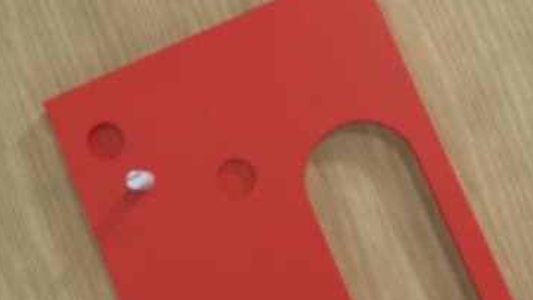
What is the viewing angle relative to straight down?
7 degrees

